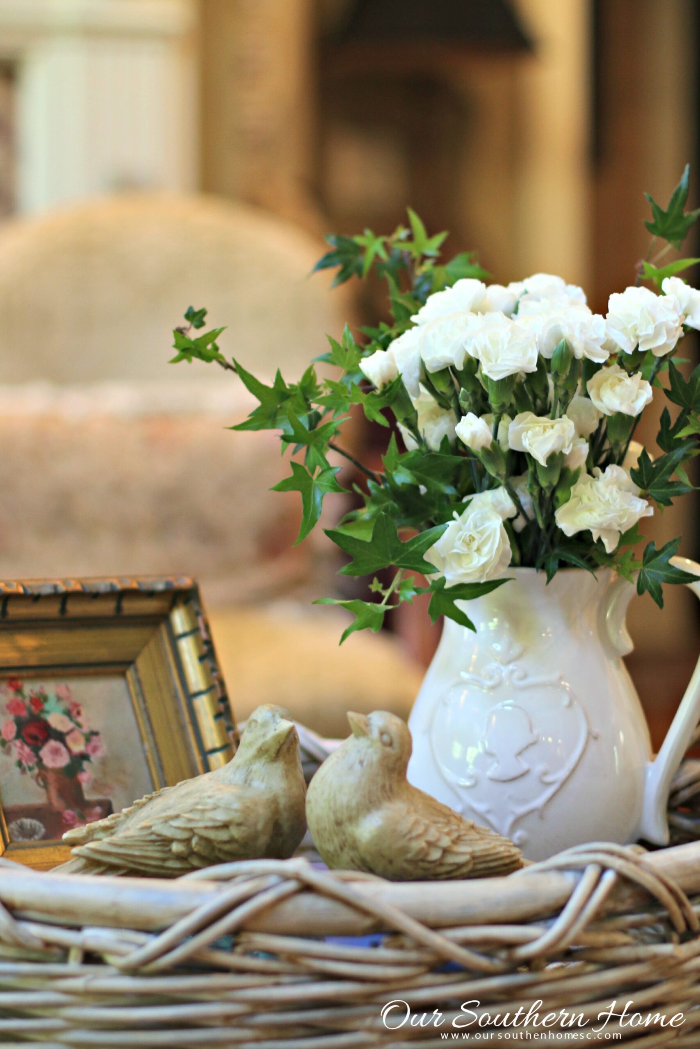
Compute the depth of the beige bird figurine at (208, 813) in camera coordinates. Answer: 75 centimeters
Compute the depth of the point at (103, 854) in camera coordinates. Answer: 74 centimeters
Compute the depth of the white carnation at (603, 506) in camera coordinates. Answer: 83 centimeters
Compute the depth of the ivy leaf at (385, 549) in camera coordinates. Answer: 80 centimeters
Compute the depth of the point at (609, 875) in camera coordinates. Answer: 70 centimeters
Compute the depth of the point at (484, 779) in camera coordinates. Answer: 88 centimeters
